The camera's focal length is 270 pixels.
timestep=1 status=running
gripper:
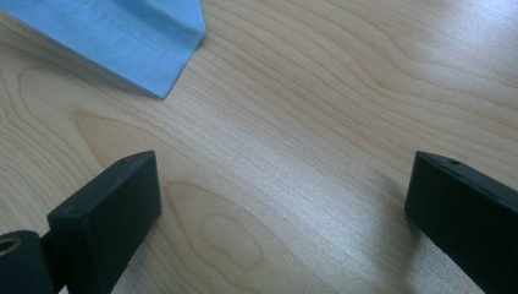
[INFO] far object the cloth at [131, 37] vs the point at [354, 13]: point at [354, 13]
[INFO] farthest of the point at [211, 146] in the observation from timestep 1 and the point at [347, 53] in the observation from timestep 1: point at [347, 53] in the observation from timestep 1
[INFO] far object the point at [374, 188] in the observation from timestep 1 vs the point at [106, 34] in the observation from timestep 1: point at [106, 34] in the observation from timestep 1
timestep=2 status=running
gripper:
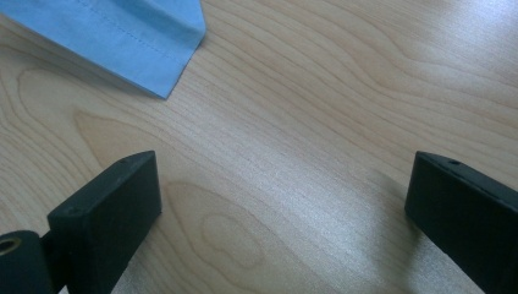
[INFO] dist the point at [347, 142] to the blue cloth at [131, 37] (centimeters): 11.1
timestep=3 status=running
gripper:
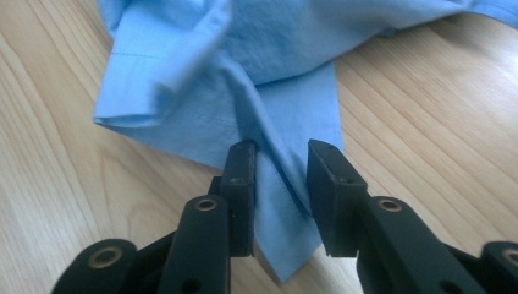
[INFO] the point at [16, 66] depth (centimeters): 13.0
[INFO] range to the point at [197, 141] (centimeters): 9.8
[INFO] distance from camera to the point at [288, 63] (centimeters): 12.5
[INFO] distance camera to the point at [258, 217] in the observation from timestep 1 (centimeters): 9.7
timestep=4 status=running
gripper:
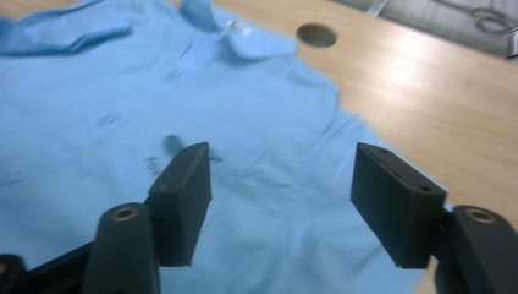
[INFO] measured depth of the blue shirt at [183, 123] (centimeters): 23.7
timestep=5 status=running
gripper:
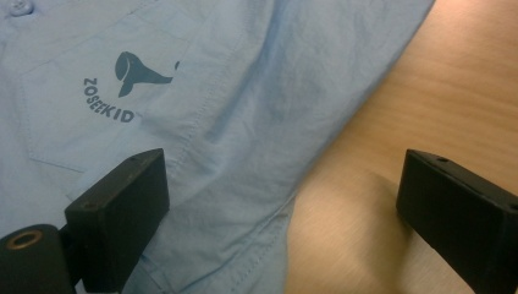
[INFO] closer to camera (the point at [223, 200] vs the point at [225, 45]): point at [223, 200]
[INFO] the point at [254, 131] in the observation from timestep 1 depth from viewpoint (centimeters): 11.4
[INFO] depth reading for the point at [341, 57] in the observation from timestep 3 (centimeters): 14.0
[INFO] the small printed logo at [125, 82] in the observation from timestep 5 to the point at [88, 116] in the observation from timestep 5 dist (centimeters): 2.2
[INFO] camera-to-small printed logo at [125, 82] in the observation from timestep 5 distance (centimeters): 12.0
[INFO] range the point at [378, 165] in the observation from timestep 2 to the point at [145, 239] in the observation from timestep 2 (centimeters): 9.2
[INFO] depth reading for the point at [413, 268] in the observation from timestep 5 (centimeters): 9.0
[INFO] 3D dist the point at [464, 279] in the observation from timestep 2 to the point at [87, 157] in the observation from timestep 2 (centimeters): 14.6
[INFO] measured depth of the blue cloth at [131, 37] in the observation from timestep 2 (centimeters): 12.6
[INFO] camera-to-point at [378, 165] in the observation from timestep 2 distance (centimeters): 10.6
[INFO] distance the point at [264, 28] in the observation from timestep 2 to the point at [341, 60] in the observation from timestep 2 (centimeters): 4.4
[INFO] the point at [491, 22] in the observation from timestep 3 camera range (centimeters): 15.4
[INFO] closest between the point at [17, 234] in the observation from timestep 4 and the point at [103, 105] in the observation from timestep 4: point at [17, 234] in the observation from timestep 4
